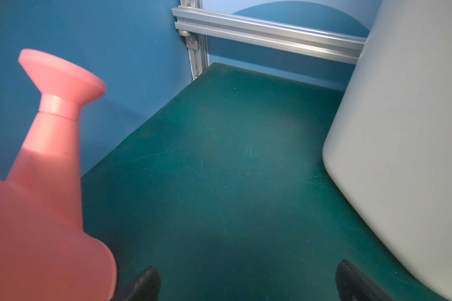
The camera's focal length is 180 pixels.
To bring the tool in line with the pink watering can, nudge it left.
The depth of the pink watering can is 0.094 metres.
